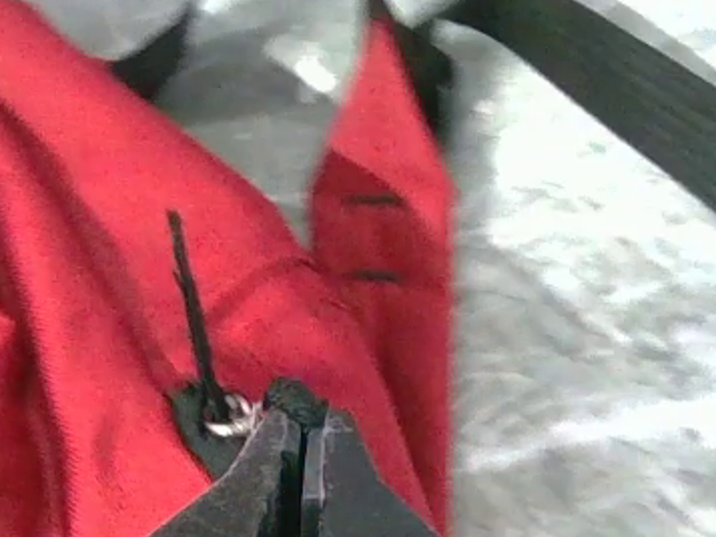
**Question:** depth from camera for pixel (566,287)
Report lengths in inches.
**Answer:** 9.3

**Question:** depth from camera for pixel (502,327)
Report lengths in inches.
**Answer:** 9.5

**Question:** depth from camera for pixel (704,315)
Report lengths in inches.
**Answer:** 8.8

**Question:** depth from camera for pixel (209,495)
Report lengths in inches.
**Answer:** 3.9

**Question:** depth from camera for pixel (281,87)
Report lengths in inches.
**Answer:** 10.5

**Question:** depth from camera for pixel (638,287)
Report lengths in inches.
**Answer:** 9.0

